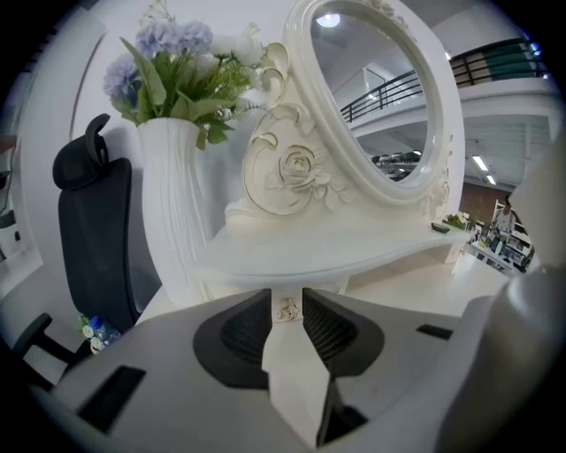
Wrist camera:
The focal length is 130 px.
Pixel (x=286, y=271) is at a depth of 116 mm.
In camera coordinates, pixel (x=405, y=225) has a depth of 278 mm.
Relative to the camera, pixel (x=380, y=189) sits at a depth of 233 mm.
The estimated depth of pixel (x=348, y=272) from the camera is 123 mm.
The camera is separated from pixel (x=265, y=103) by 165 mm.
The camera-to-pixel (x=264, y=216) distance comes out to 224 mm.
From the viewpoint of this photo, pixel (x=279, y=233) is 208 mm away.
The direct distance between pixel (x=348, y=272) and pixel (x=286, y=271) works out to 64 mm.
